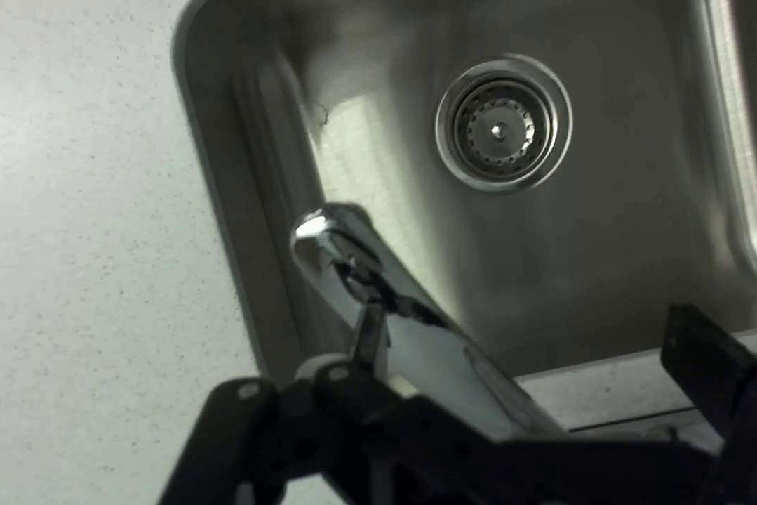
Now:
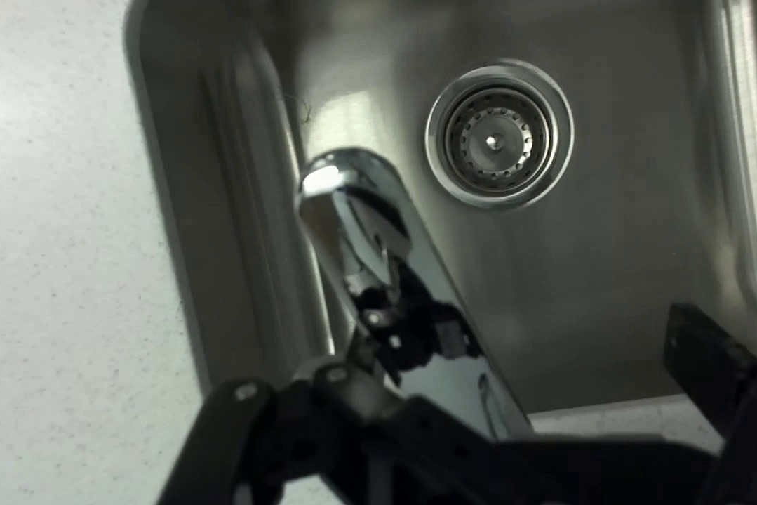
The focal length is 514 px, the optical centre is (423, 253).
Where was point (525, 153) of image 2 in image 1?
[528, 139]
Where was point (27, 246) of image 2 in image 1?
[95, 251]
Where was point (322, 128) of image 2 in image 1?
[339, 128]
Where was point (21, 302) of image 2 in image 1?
[92, 300]
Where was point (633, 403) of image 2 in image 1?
[641, 353]
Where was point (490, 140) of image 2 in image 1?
[495, 130]
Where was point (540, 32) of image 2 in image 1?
[536, 27]
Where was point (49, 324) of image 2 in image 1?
[119, 319]
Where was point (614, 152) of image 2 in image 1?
[610, 133]
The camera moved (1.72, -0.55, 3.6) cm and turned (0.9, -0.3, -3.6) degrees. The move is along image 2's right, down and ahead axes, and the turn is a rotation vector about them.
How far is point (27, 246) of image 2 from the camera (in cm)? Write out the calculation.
Same point in image 1: (95, 251)
Lens distortion: small
Corrected for the turn = (95, 251) rotated by (-0.9, 0.3, 3.6) degrees = (99, 239)
Parallax in x = 99 − 27 = 72 px
Pixels from centre = 99 − 423 = -324 px
Depth = (focal length × move right − pixels from centre × move ahead) ÷ parallax = (514 × 1.72 − (-324) × 3.6) ÷ 72 = (884.08 − (-1166.4)) ÷ 72 = 2050.48 ÷ 72 = 28.5 cm
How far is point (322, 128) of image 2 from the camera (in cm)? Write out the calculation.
Same point in image 1: (339, 128)
Lens distortion: small
Corrected for the turn = (339, 128) rotated by (-0.9, 0.3, 3.6) degrees = (350, 132)
Parallax in x = 350 − 322 = 28 px
Pixels from centre = 350 − 423 = -73 px
Depth = (focal length × move right − pixels from centre × move ahead) ÷ parallax = (514 × 1.72 − (-73) × 3.6) ÷ 28 = (884.08 − (-262.8)) ÷ 28 = 1146.88 ÷ 28 = 41.0 cm
